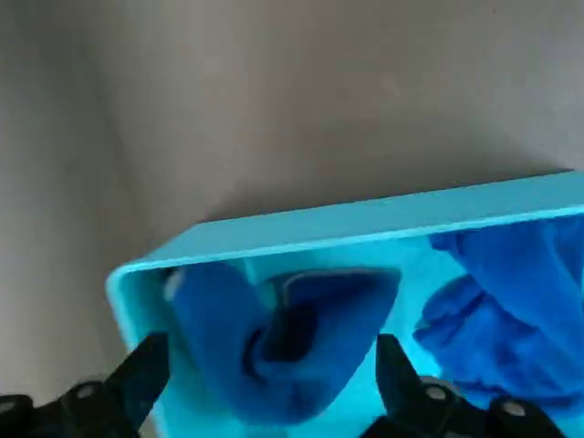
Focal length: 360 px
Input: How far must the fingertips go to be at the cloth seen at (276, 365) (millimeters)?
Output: 69
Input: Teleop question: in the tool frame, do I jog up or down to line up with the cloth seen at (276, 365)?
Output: down
